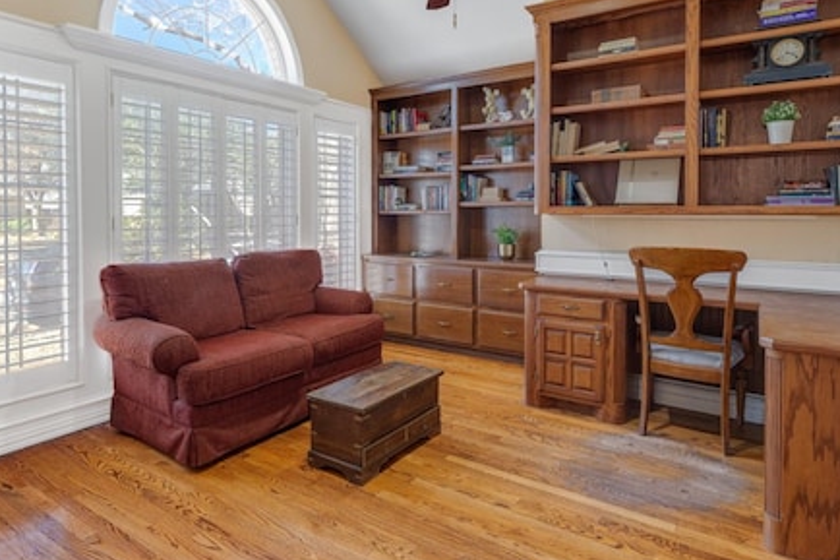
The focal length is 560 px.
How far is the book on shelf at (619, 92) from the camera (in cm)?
357.3
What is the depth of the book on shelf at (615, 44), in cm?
352.1
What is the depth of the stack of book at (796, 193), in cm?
300.8
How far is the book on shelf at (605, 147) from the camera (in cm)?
361.1
